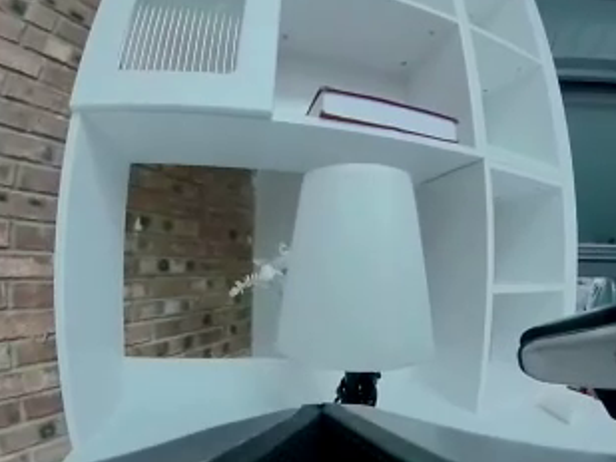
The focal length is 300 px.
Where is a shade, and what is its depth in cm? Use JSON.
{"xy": [353, 265], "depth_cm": 23.4}
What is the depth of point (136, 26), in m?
0.350
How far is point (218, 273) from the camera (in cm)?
99.2
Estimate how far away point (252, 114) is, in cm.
39.5
